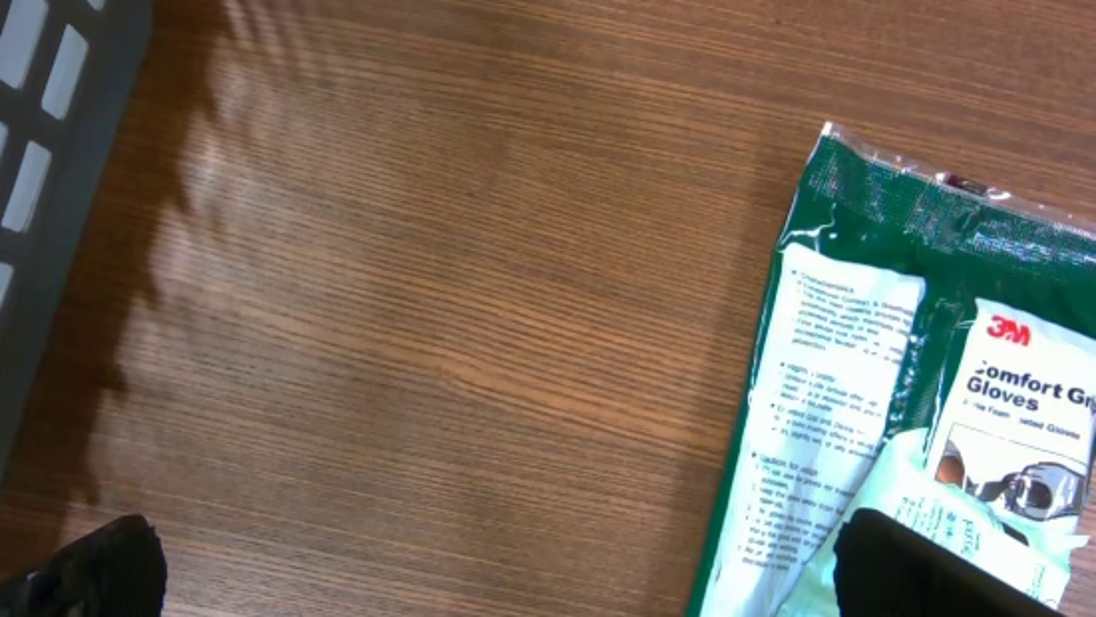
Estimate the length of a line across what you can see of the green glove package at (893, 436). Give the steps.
Real span: about 12.9 cm
Edges: (744, 399), (1087, 485)
Span in the image = sqrt((1087 - 744)^2 + (485 - 399)^2) = 354 px
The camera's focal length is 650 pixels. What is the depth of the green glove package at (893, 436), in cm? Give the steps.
Depth = focal length * real span / span in the image = 650 * 12.9 / 354 = 23.7 cm
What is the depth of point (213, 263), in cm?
24.2
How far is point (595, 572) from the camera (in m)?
0.237
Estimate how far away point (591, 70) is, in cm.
25.4
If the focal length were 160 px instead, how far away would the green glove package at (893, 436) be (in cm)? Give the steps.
Depth = focal length * real span / span in the image = 160 * 12.9 / 354 = 5.8 cm
